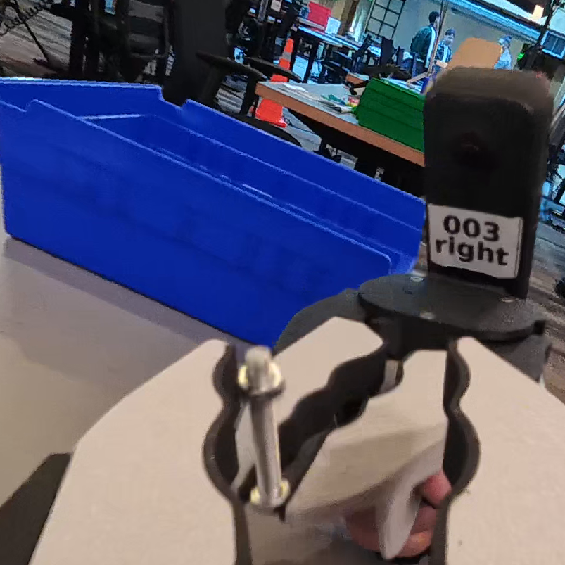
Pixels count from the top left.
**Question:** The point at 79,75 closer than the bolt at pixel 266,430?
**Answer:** No.

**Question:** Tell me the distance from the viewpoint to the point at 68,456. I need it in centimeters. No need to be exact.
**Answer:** 9 centimeters.

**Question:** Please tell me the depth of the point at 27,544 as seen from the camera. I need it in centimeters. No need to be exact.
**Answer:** 7 centimeters.

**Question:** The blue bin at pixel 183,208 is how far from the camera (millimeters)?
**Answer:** 389 millimeters.

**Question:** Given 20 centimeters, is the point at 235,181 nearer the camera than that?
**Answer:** No.

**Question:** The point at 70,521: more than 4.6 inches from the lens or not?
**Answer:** No.

